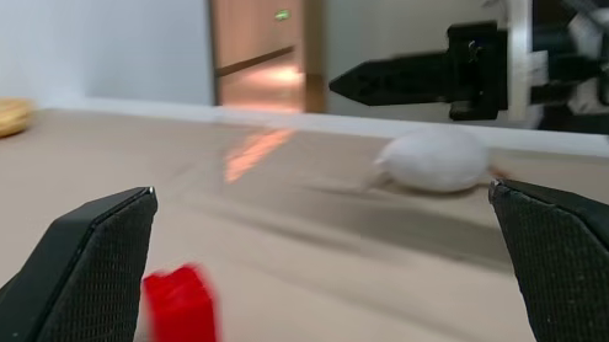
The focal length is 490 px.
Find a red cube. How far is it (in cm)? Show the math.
Pixel: (179, 298)
Edge pixels: (151, 324), (214, 315)
Size in pixels = √((214 - 151)² + (324 - 315)²) = 64 px
Actual size ≈ 2.9 cm
Distance = focal length × actual size / size in pixels = 490 × 2.9 / 64 = 22.2 cm
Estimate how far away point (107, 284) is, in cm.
7.5
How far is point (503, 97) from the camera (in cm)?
26.3
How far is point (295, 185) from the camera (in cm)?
44.0
